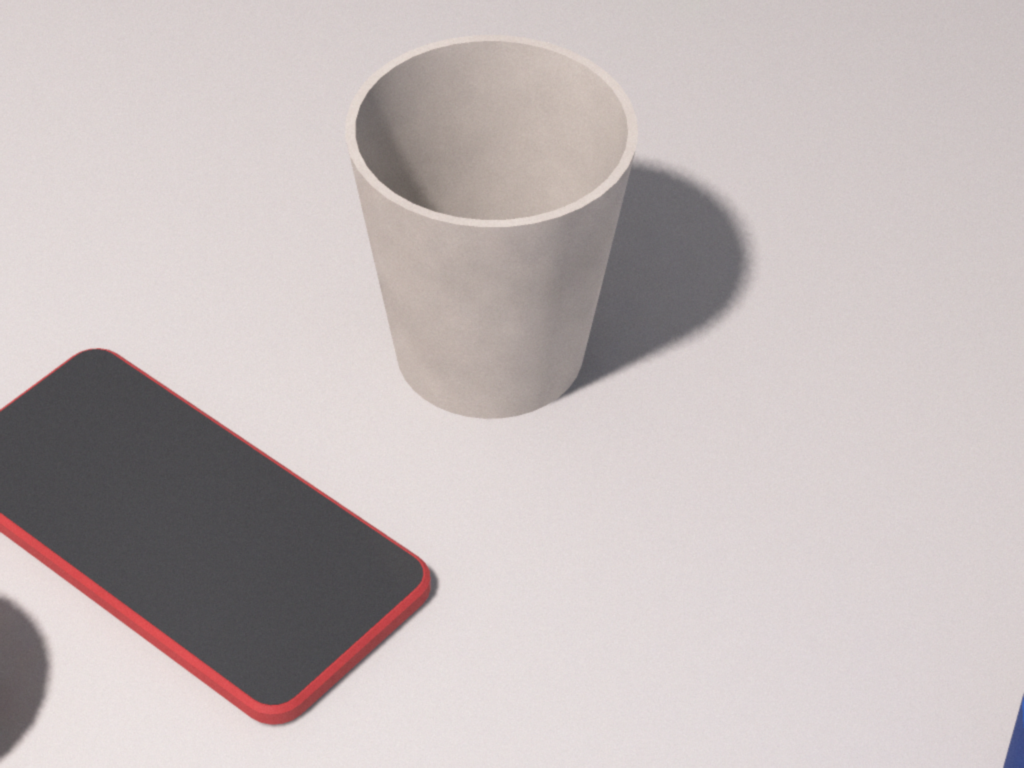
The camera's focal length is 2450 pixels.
Seen from the camera, the phone near x=197, y=536 lies at a depth of 73.2 centimetres.
Given the spot at x=191, y=670 and the spot at x=643, y=227, the farther one from the lens is the spot at x=643, y=227.
The distance between the lens and the cup near x=490, y=159 is 78.4 centimetres.
Looking at the spot at x=544, y=657 and the spot at x=426, y=32, what sits nearer the lens is the spot at x=544, y=657.
The distance separating the cup near x=490, y=159 and the phone near x=197, y=536 is roughly 15.5 centimetres.
The camera is separated from the spot at x=301, y=707 by 69.5 centimetres.
Taking depth into account, the spot at x=544, y=657 and the spot at x=643, y=227 are 18.7 centimetres apart.
